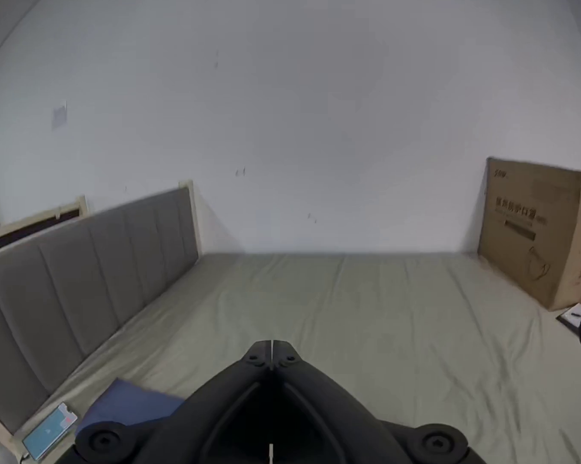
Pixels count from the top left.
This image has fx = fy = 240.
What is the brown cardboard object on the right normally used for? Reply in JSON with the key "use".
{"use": "packing, storing or shipping goods"}

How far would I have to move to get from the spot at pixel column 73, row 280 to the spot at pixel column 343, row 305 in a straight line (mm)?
~777 mm

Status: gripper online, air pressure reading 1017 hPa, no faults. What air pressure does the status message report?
The status message reports an air pressure of 1017 hPa.

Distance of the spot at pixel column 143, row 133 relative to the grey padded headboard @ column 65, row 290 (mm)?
~973 mm

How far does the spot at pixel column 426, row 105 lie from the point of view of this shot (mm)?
~927 mm

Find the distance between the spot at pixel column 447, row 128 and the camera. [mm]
~943 mm

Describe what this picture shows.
A black gripper reaches over a bed with a pale sheet and a grey padded headboard, with a phone and a folded dark blue cloth on the left and a cardboard box on the right, against a plain white wall.

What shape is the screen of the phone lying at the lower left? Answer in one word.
Rectangular

